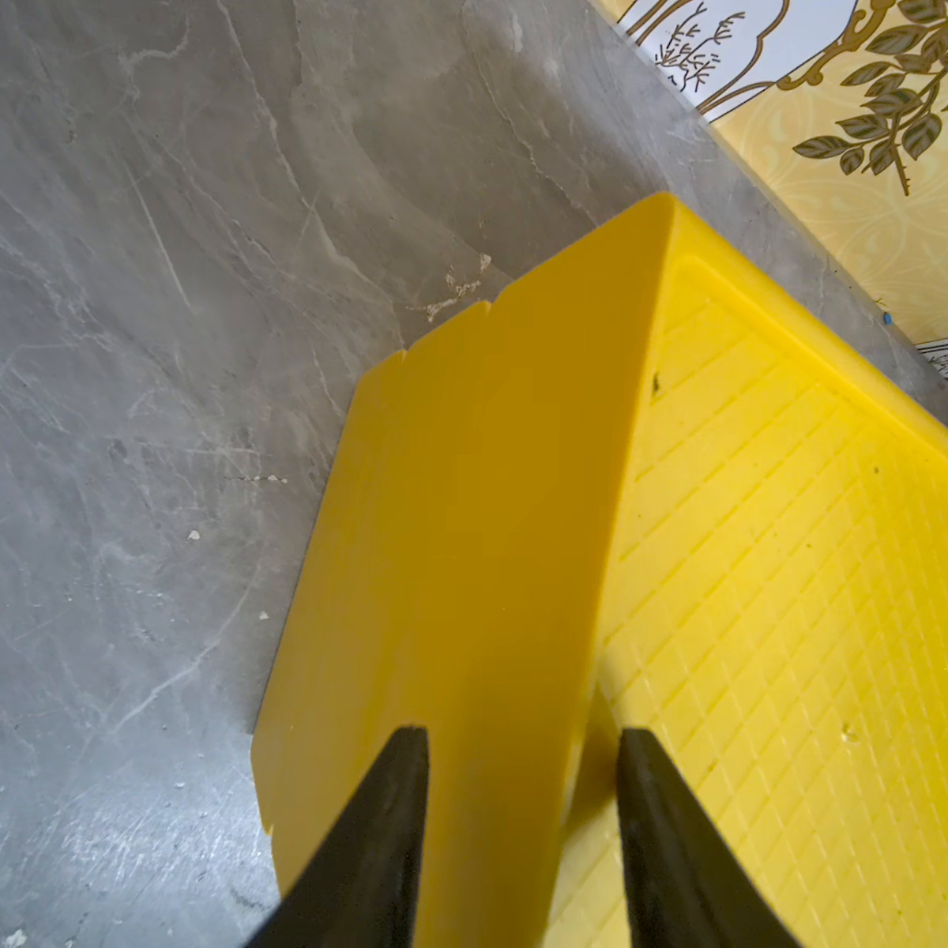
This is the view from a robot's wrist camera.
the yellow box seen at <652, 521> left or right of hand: right
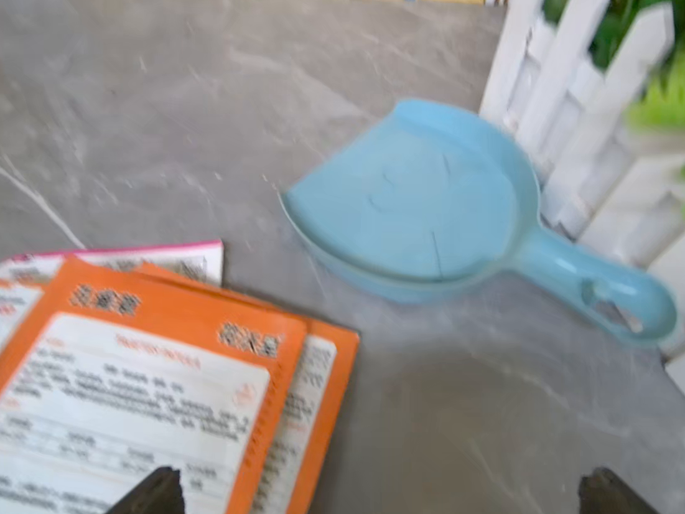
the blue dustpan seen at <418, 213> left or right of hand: right
